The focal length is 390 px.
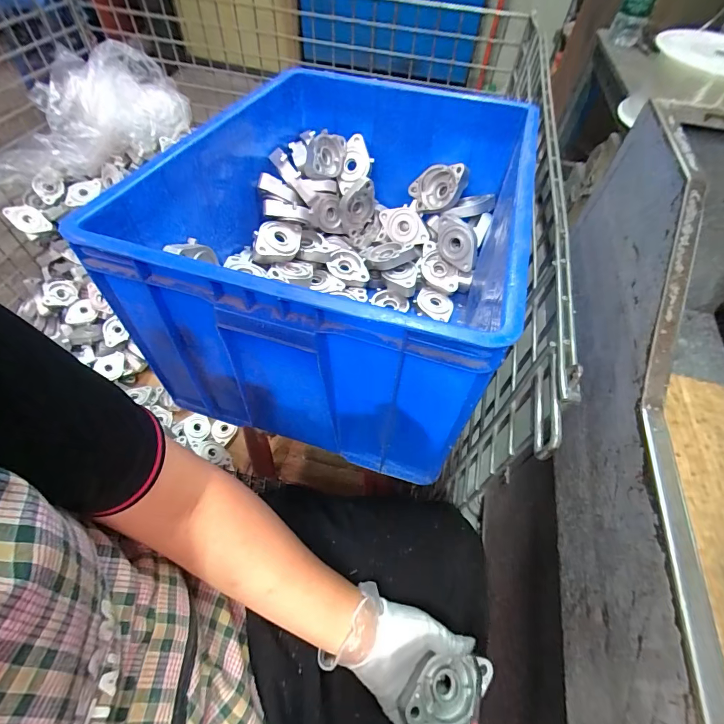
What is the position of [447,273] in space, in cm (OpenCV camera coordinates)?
(15.5, -16.2, 71.3)

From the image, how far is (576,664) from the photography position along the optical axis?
0.310 m

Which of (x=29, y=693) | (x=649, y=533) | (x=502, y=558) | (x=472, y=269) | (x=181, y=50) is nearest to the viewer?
(x=29, y=693)

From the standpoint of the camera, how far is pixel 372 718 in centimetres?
41.8

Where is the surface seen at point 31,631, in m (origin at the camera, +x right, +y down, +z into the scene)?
(-0.155, 0.127, 0.184)

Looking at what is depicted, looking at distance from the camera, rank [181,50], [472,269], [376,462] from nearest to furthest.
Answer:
[376,462], [472,269], [181,50]

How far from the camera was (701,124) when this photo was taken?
1.327 feet

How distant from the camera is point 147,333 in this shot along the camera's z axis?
44.9 cm

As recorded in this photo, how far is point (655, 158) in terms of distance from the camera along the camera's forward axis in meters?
0.363

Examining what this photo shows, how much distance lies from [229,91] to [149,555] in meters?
1.170

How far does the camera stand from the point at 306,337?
345 mm

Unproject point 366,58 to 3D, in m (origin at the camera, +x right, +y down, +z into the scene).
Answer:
(0.012, -0.777, 1.002)

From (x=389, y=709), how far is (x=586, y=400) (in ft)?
1.247

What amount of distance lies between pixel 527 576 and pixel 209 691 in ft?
1.843

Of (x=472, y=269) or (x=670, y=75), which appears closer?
(x=472, y=269)

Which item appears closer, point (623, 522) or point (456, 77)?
point (623, 522)

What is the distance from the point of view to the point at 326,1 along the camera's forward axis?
0.853 meters

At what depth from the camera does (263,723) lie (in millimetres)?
351

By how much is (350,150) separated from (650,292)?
0.542 m

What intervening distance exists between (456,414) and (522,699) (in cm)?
53.3

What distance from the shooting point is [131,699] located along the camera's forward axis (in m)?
0.286

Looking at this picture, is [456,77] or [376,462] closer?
[376,462]
